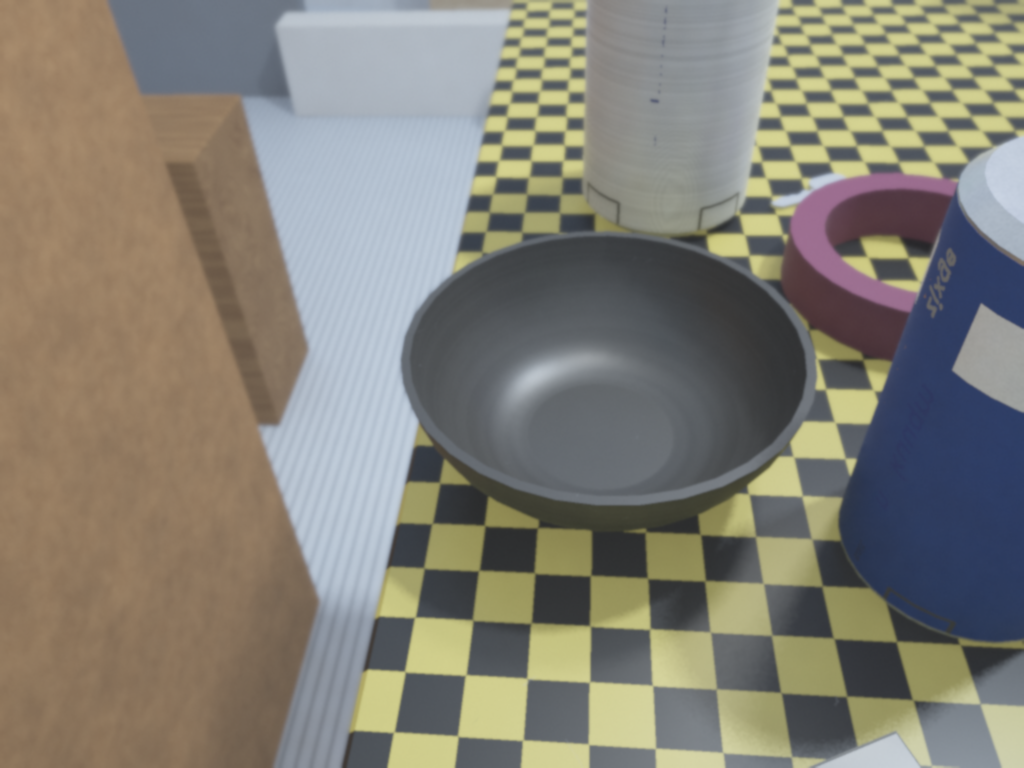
Question: Point [67, 285] is how far from the camera?
Answer: 649 mm

Question: depth from camera for point [911, 296]
Answer: 304 mm

Question: Nearer to camera: the bowl located at [608, 378], or point [836, 528]?
Answer: Point [836, 528]

Question: What depth would a depth sensor at the camera report for point [610, 296]?
Answer: 313 mm

